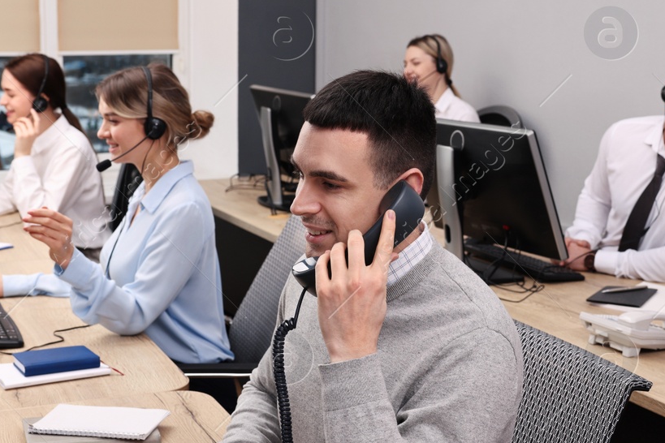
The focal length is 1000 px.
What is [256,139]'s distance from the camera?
5825 millimetres

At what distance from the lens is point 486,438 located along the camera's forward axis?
4.20 ft

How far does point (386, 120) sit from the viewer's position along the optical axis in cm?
141

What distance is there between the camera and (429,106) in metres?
1.48

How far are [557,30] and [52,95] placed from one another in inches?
85.0

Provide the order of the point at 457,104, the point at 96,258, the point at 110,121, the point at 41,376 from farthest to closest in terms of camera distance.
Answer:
the point at 457,104 > the point at 96,258 > the point at 110,121 > the point at 41,376

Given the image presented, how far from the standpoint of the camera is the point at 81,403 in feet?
6.52

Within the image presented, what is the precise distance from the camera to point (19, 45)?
17.5 ft

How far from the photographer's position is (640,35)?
402 cm

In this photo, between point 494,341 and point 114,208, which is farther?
point 114,208

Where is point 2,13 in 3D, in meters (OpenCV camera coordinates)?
(-1.64, -1.05, 5.24)

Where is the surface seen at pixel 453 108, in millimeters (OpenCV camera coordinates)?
(561, -526, 4622)

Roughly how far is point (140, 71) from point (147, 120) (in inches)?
6.6

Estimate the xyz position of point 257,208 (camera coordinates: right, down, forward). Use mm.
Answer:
(-316, -55, 4383)

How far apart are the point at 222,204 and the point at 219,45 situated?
1.49m

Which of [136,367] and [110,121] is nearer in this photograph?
[136,367]

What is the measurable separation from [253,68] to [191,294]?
3.32 meters

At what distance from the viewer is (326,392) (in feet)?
4.06

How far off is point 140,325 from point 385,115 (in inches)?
47.3

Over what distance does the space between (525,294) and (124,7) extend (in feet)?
11.3

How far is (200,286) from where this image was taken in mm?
2542

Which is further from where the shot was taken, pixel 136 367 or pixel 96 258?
pixel 96 258

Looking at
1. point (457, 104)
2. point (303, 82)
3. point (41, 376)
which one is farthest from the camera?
point (303, 82)
